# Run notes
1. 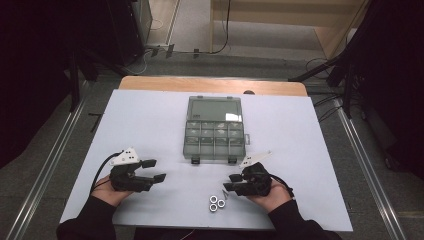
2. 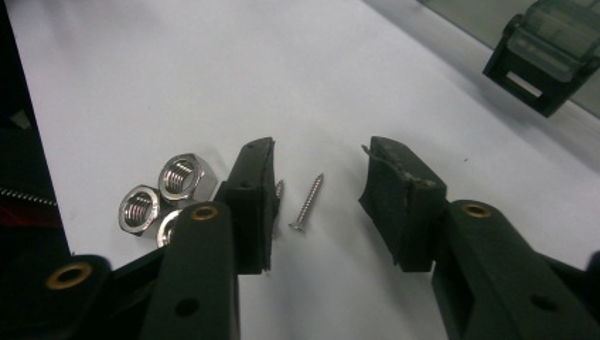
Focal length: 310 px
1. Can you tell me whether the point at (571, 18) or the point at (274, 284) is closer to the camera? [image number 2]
The point at (571, 18)
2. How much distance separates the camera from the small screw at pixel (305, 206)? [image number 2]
118 mm
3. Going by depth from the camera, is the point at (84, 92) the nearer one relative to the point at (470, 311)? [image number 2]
No
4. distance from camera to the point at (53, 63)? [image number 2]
206 mm
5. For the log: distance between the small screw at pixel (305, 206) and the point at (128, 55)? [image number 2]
149 mm
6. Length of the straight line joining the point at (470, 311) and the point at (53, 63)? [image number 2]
267 mm
